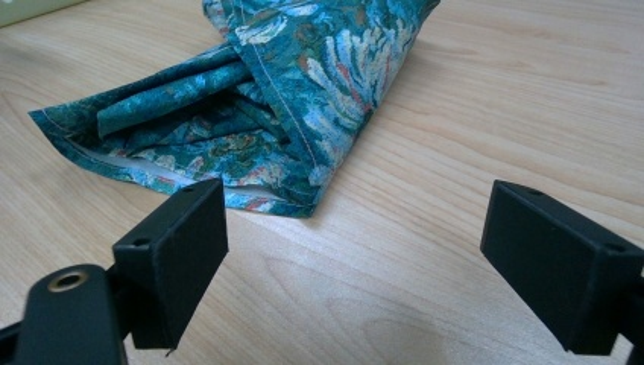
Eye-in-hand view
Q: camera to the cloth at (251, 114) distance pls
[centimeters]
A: 18.8
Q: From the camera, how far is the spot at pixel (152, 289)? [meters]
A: 0.062
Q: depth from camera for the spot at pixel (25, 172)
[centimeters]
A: 17.3
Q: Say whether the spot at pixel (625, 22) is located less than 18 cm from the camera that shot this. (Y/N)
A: N
